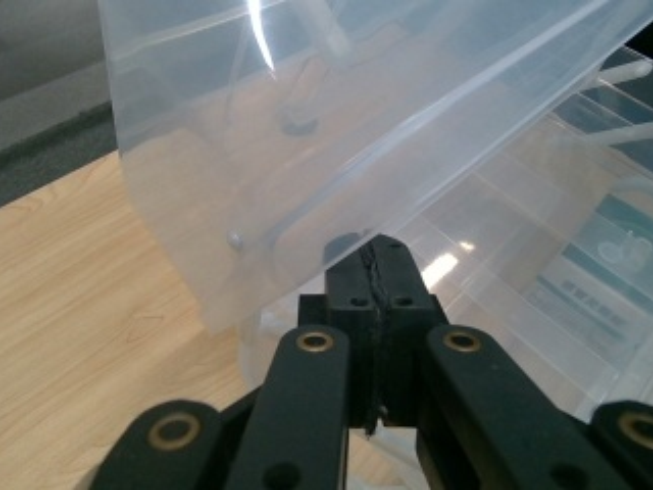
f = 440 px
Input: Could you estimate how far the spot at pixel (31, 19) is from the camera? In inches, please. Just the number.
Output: 47.5
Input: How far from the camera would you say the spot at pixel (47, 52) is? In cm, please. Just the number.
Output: 113.4
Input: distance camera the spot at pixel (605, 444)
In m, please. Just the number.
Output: 0.055
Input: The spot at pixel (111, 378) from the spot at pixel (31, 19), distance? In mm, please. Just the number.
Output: 1343
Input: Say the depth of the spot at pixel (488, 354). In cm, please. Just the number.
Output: 7.0
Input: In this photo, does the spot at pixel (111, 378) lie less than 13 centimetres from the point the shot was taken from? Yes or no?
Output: No
